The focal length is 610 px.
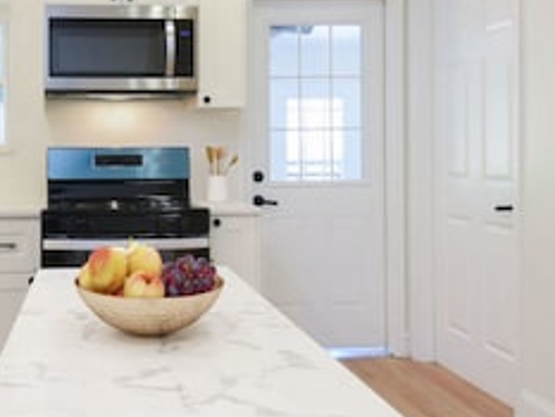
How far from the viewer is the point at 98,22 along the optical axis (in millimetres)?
2794

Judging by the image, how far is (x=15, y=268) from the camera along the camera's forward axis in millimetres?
2655

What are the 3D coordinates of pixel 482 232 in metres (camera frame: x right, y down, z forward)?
(0.91, 0.09, 3.31)

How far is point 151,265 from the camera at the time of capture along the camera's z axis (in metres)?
1.03

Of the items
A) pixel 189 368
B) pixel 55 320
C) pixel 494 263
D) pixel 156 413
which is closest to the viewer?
pixel 156 413

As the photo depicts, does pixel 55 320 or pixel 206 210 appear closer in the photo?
pixel 55 320

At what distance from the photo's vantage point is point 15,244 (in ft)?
8.67

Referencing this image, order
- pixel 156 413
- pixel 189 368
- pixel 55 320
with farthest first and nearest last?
pixel 55 320 → pixel 189 368 → pixel 156 413

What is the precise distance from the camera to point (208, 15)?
299 cm

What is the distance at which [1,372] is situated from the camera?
0.84 m

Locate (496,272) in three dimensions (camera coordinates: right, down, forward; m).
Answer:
(0.94, 0.28, 3.23)

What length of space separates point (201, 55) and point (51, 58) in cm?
74

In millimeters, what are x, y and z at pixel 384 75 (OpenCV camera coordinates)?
(544, -759, 3632)

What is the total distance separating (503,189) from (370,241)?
82 centimetres

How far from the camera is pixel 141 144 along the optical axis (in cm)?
324

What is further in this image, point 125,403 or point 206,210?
point 206,210

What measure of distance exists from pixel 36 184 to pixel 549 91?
237cm

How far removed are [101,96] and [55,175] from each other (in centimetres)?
49

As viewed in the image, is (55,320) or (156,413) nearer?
(156,413)

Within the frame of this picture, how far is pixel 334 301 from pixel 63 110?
1.85m

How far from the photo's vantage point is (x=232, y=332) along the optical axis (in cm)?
111

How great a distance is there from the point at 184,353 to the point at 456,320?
277 cm

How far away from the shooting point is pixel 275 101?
3532 millimetres
